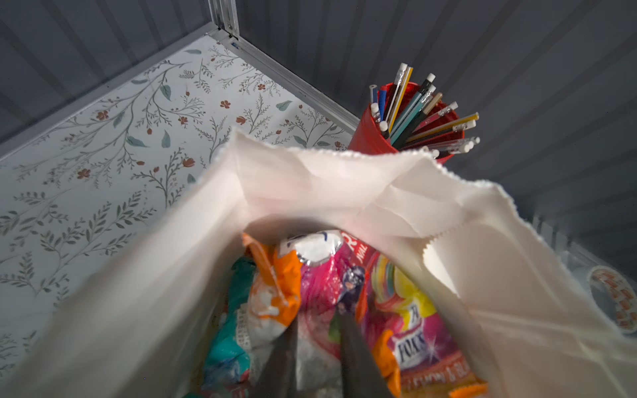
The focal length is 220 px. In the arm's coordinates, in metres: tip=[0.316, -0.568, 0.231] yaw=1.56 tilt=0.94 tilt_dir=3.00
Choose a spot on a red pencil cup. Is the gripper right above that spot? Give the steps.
Red pencil cup: pixel (372, 138)
Spot straight below the gripper: (316, 328)
Gap right in the image ≈ 0.068 m
Gap up in the image ≈ 0.158 m
Image right, in the arm's axes = (cos(yaw), sin(yaw)) = (cos(1.56), sin(1.56)) = (0.011, 1.000)
Image up, in the arm's axes = (-sin(yaw), cos(yaw)) = (-1.000, 0.011)
Move = gap right * image right + gap up * image up = 0.068 * (0.011, 1.000) + 0.158 * (-1.000, 0.011) = (-0.157, 0.070) m
Target = tip + move = (0.316, -0.568) + (-0.157, 0.070) = (0.159, -0.498) m
Distance to move = sqrt((-0.157)^2 + 0.070^2) = 0.172 m
Lined up (within 0.02 m)? 0.172 >= 0.02, so no
